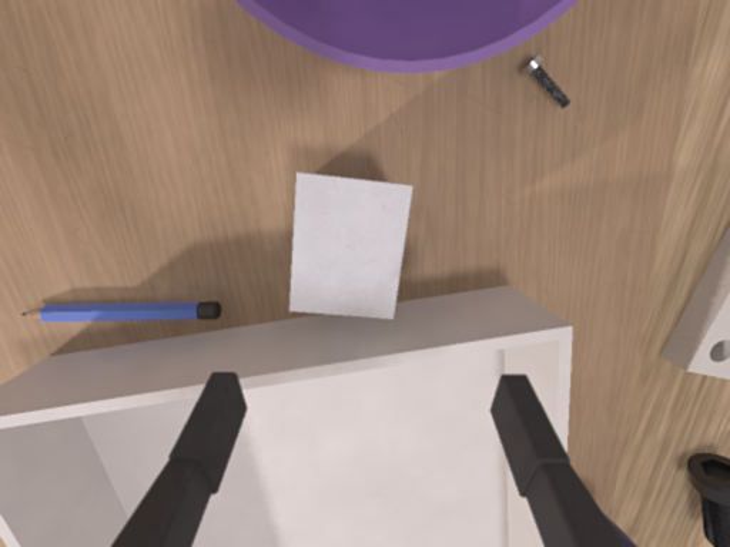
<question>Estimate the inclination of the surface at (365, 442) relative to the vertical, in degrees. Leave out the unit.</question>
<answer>90</answer>
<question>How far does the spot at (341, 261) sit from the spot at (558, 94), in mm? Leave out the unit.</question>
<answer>137</answer>
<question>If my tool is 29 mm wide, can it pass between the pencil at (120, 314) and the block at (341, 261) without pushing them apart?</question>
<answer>yes</answer>
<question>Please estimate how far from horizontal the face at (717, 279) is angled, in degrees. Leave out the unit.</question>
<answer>90</answer>
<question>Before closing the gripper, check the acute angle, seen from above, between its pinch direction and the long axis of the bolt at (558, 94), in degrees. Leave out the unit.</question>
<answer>40</answer>
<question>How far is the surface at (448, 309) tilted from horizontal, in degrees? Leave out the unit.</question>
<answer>90</answer>
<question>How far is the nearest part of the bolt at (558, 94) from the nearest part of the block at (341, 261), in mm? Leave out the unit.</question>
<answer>81</answer>
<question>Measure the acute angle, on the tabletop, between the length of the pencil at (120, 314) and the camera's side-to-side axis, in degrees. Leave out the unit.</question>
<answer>0</answer>
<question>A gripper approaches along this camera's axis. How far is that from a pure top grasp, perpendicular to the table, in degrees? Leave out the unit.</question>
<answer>17</answer>
